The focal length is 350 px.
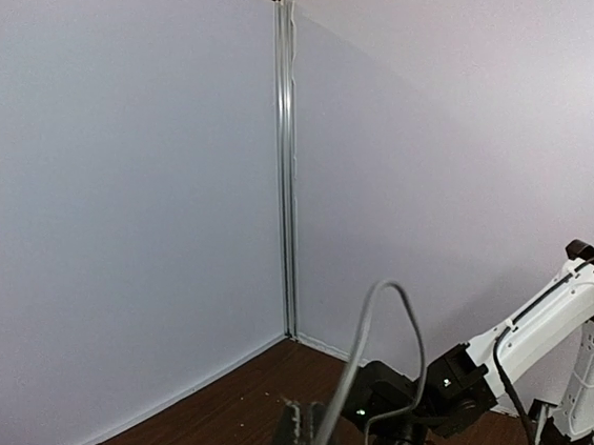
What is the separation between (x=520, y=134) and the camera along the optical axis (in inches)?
22.02

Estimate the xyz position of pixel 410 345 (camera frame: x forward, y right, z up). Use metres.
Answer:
(0.784, 0.272, -0.293)

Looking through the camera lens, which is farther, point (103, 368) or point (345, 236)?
point (345, 236)

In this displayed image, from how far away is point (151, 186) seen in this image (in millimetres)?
650

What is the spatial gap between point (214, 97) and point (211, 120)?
0.173 feet

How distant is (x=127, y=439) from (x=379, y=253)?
2.267 ft

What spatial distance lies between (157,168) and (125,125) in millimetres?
108

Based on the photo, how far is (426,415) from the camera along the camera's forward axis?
316mm

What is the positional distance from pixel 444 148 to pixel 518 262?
0.27 m

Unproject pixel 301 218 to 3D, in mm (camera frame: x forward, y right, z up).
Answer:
(944, 11, 11)

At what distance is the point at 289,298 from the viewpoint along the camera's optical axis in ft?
3.28

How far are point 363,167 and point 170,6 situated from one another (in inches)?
21.66

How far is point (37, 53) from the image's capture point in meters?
0.43

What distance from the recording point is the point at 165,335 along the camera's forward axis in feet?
2.31

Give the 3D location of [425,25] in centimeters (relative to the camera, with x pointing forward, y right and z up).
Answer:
(63.0, 26.5, 41.2)

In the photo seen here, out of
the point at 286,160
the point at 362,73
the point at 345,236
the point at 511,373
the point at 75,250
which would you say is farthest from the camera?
the point at 286,160

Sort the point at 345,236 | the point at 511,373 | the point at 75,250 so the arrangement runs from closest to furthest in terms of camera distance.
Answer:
the point at 511,373, the point at 75,250, the point at 345,236

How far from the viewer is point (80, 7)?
1.518ft

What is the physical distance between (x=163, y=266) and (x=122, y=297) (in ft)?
0.36

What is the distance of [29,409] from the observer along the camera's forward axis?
46.4cm

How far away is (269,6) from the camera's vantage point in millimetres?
804

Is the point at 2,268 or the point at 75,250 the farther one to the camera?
the point at 75,250

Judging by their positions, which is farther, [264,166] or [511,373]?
[264,166]
